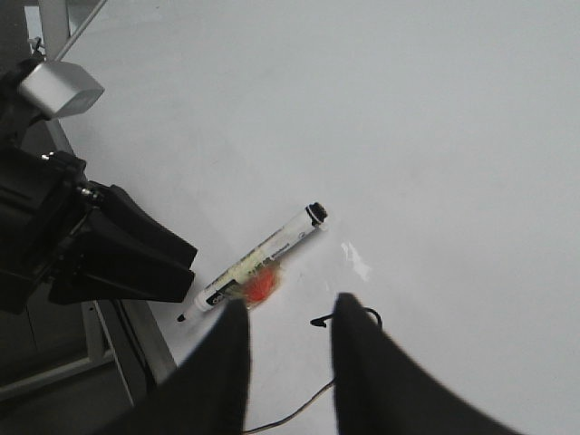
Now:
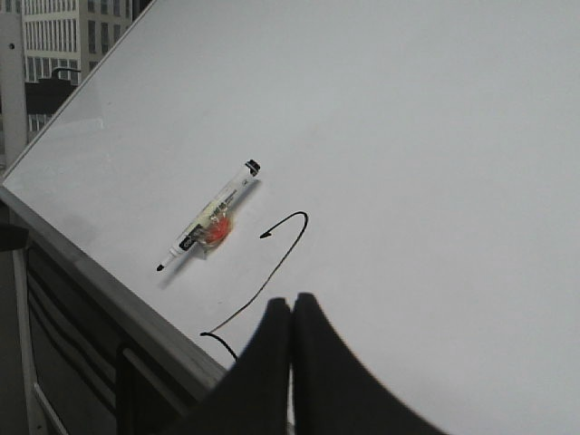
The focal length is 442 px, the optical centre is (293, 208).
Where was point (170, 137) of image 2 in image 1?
[222, 96]
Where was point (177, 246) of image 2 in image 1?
[203, 300]
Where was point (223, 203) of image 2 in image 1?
[269, 258]
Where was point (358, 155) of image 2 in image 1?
[479, 251]
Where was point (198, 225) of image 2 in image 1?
[233, 280]
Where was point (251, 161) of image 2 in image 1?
[315, 205]
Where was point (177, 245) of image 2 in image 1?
[203, 298]
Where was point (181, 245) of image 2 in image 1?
[209, 300]
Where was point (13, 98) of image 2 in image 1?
out of view
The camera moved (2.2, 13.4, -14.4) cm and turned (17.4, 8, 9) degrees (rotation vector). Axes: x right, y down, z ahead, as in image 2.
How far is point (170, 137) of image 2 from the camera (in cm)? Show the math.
Same point in image 1: (222, 96)
Lens distortion: small
Without the rotation = (222, 96) rotated by (-17.4, -8, -9) degrees = (153, 248)
Parallax in y = 248 - 137 = 111 px
Pixels from centre = 248 - 208 = 40 px
Depth = (focal length * move down - pixels from centre * move ahead) / parallax = (442 * 13.4 - 40 * (-14.4)) / 111 = (5922.8 - (-576)) / 111 = 6498.8 / 111 = 58.5 cm
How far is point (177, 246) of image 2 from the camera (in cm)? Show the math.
Same point in image 1: (203, 300)
Lens distortion: small
Without the rotation = (203, 300) rotated by (-17.4, -8, -9) degrees = (150, 483)
Parallax in y = 483 - 246 = 237 px
Pixels from centre = 483 - 208 = 275 px
Depth = (focal length * move down - pixels from centre * move ahead) / parallax = (442 * 13.4 - 275 * (-14.4)) / 237 = (5922.8 - (-3960)) / 237 = 9882.8 / 237 = 41.7 cm
